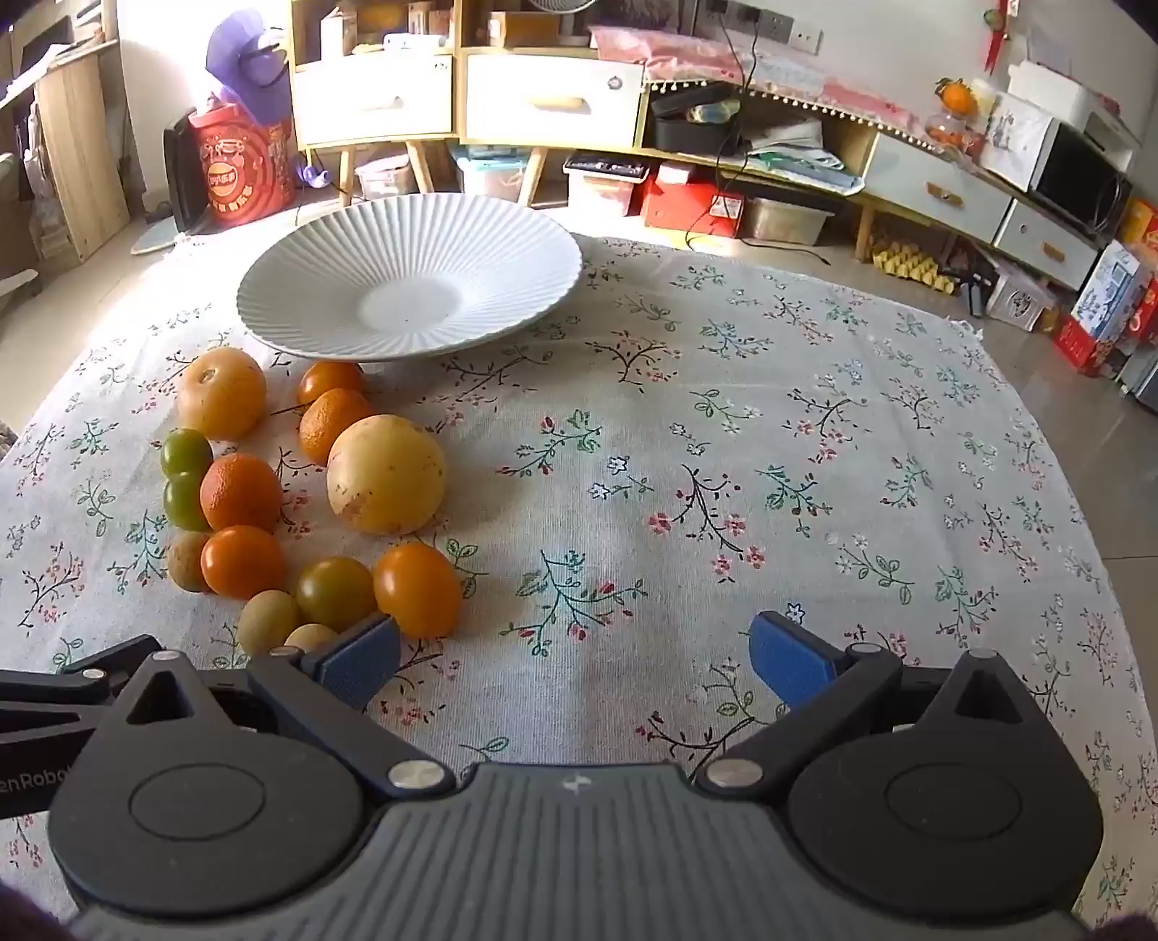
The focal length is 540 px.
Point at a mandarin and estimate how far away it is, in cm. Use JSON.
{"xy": [330, 423], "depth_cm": 21.6}
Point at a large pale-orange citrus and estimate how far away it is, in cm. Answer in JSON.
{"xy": [221, 393], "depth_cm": 21.7}
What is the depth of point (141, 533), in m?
0.195
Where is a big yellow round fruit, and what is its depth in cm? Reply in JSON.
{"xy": [386, 474], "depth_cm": 19.5}
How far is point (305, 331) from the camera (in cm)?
26.0
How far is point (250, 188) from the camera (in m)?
1.017
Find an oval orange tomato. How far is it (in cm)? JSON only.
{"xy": [418, 591], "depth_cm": 17.9}
